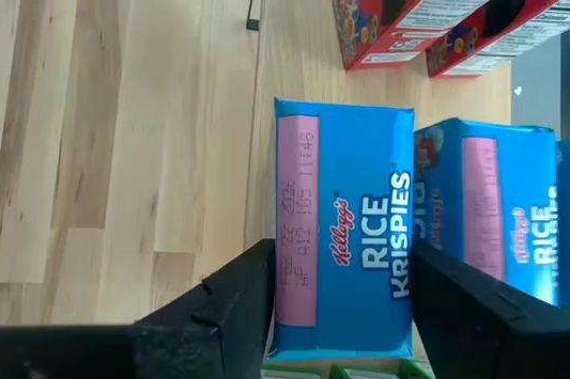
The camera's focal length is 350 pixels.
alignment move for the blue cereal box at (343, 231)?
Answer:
Left 0.2 centimeters, up 1.4 centimeters.
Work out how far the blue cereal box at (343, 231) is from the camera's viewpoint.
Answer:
Approx. 9.2 centimeters.
